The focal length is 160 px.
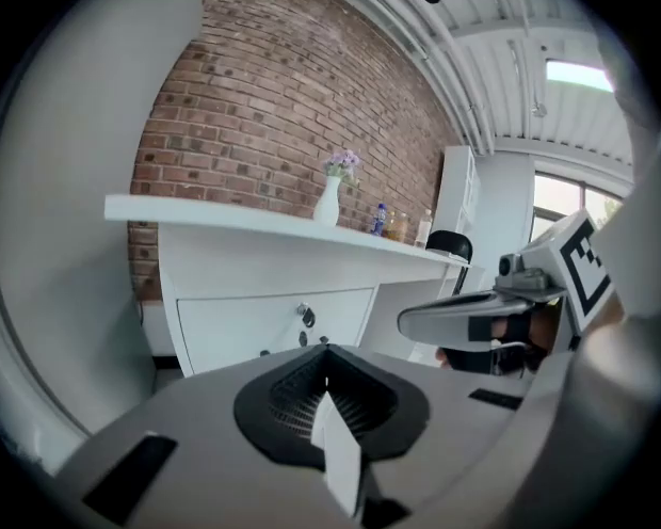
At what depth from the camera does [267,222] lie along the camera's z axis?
95 mm

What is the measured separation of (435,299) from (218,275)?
0.77 m

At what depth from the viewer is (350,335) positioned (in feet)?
1.02

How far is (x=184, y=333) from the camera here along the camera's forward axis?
0.13m

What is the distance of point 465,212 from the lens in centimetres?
136.1

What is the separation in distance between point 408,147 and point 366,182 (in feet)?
1.96

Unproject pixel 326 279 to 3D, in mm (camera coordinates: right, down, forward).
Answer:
(-5, 21, 221)

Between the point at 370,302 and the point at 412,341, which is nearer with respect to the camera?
the point at 370,302

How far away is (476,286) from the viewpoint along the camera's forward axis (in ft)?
3.62

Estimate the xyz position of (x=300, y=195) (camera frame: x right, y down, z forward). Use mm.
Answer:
(-139, -318, 703)

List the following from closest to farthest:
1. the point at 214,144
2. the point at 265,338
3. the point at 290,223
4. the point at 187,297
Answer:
1. the point at 290,223
2. the point at 187,297
3. the point at 265,338
4. the point at 214,144

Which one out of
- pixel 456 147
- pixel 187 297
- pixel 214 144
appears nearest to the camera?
pixel 187 297

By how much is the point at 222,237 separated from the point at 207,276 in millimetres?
42

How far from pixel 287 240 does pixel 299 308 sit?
9.7cm

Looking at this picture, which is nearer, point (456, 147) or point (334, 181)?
point (334, 181)

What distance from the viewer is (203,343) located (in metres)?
0.15

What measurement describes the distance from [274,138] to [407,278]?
729mm

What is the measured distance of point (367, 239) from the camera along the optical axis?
0.15m

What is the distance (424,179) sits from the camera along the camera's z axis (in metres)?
1.28

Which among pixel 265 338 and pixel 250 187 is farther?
pixel 250 187

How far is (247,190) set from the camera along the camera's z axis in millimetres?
569

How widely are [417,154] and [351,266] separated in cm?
146.1

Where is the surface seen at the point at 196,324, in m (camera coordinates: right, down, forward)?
(-0.144, 0.065, 0.137)
